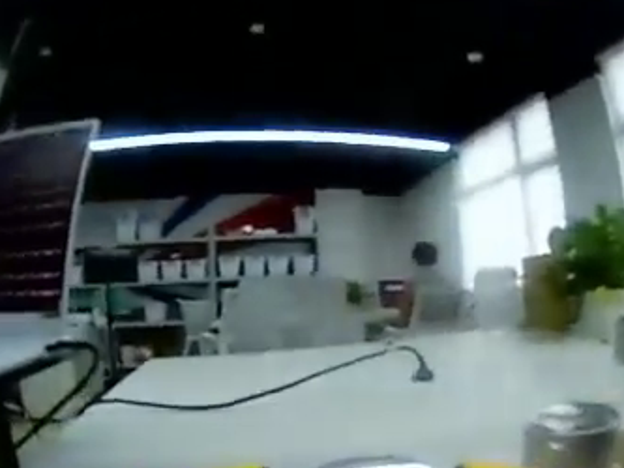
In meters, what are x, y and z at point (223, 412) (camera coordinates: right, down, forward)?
(-0.125, 0.234, 0.477)

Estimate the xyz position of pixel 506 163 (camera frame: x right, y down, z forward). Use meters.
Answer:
(1.980, -0.791, 3.660)

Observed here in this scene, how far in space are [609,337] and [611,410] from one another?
2.813ft

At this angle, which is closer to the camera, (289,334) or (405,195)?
(289,334)

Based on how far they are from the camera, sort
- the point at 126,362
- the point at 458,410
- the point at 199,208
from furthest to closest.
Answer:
the point at 199,208
the point at 126,362
the point at 458,410

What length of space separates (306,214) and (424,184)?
178.5cm

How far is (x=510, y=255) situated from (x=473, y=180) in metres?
1.123

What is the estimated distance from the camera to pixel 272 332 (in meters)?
1.555

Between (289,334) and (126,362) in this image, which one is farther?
(126,362)

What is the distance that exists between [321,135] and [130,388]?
3542 mm

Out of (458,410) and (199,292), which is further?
(199,292)

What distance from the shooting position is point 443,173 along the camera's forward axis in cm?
500.7

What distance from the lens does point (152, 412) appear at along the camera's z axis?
1.549ft

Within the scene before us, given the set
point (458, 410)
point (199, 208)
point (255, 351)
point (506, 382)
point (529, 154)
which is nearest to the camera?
point (458, 410)

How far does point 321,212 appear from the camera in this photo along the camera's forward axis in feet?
18.945

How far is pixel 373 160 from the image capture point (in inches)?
218.33

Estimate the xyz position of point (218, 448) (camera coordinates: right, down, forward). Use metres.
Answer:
(-0.102, 0.211, 0.345)

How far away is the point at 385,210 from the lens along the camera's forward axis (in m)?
5.964

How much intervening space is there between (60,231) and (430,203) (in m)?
5.392

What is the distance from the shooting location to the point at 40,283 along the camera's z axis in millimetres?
318

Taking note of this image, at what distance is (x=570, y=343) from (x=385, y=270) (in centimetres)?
488.7

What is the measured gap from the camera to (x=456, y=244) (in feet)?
15.253

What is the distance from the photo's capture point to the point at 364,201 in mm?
5949
